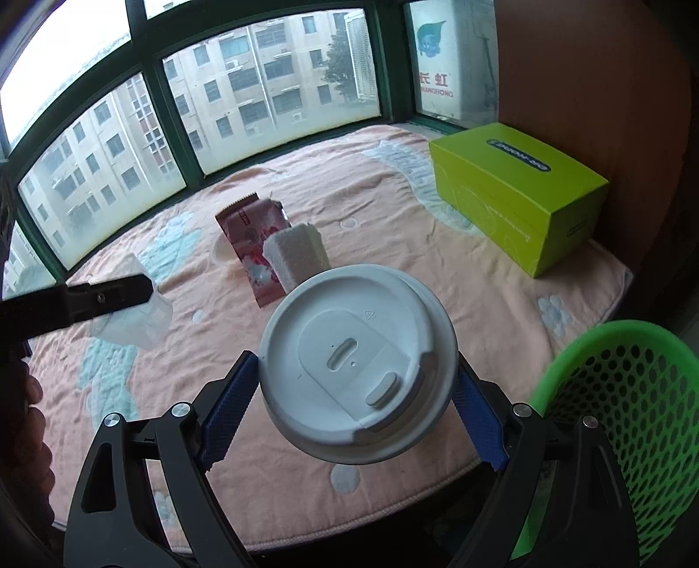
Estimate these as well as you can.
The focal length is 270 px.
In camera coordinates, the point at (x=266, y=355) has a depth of 4.5 inches.
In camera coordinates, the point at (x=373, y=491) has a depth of 5.8 inches.
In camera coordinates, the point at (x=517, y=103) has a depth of 11.0 inches.
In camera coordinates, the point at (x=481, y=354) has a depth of 8.0 inches.
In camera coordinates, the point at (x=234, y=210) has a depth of 11.8 inches.
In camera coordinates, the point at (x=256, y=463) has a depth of 6.7 inches.
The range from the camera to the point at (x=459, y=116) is 30.8 inches.
